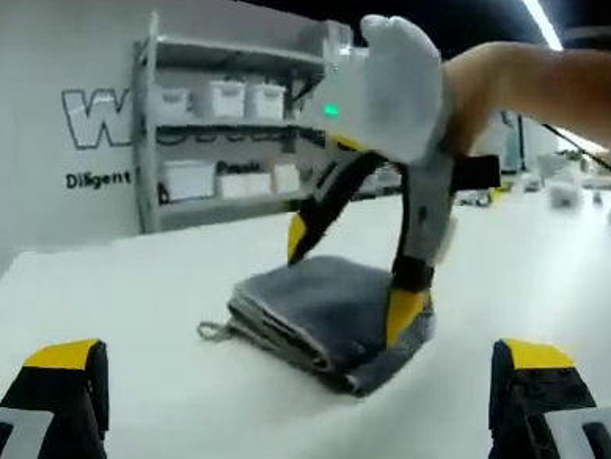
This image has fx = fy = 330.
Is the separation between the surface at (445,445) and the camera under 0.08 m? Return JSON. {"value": false}
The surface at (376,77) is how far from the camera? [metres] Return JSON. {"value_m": 0.16}
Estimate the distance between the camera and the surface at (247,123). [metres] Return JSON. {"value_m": 2.19}
